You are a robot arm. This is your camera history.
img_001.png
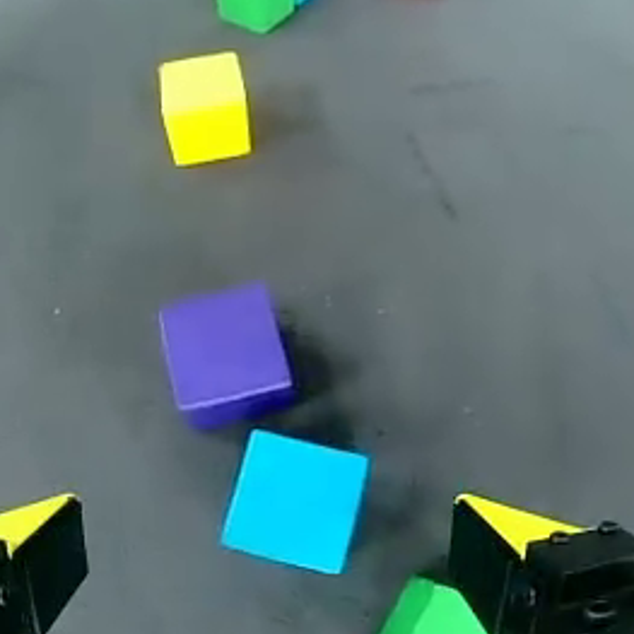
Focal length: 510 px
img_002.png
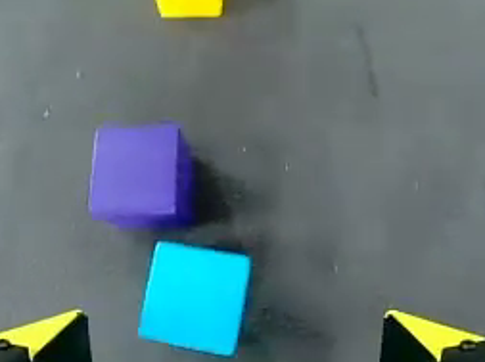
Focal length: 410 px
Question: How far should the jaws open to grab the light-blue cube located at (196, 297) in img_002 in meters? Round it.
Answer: 0.03 m

